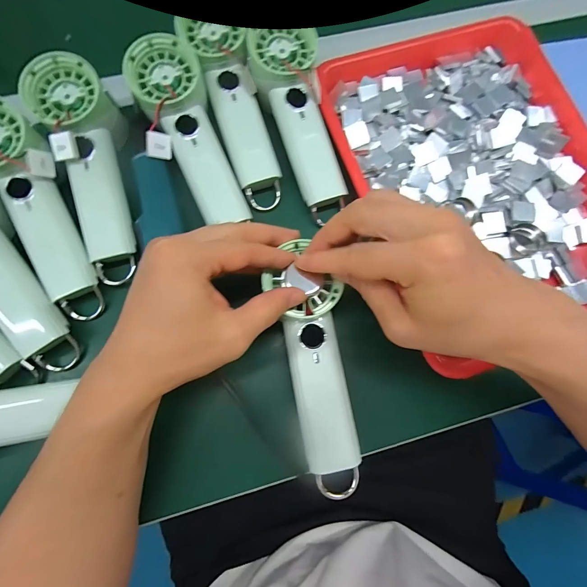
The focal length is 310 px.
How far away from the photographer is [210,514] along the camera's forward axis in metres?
0.384

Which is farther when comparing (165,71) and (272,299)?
(165,71)

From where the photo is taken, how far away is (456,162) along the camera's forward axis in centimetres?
31.0

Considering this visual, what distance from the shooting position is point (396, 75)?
0.333m

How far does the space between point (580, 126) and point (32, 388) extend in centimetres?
57.0

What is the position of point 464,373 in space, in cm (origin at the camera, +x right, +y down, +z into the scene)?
(13.8, 6.5, 25.2)

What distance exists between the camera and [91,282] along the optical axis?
0.274 meters

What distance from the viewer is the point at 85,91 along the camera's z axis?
271mm

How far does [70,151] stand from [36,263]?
98 mm

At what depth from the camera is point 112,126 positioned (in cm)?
29.1

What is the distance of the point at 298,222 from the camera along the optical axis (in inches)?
12.51

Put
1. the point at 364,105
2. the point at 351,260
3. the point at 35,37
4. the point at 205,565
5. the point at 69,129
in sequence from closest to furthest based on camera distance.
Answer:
the point at 351,260, the point at 69,129, the point at 364,105, the point at 205,565, the point at 35,37

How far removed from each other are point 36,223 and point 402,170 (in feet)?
1.086

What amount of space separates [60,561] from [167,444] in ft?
0.320

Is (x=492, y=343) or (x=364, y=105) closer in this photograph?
(x=492, y=343)

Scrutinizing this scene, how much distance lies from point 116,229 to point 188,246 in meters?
0.143

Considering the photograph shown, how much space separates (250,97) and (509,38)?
0.292 meters

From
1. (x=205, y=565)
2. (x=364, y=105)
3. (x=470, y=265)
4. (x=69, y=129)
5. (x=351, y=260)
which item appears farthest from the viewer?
(x=205, y=565)

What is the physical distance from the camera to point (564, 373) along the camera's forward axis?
0.176 meters

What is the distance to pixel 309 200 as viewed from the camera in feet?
0.963

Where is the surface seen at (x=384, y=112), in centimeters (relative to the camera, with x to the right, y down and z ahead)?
(9.3, -18.6, 32.1)

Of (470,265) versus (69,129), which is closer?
(470,265)

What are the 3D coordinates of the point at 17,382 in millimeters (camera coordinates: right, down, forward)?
(-234, 76, 265)
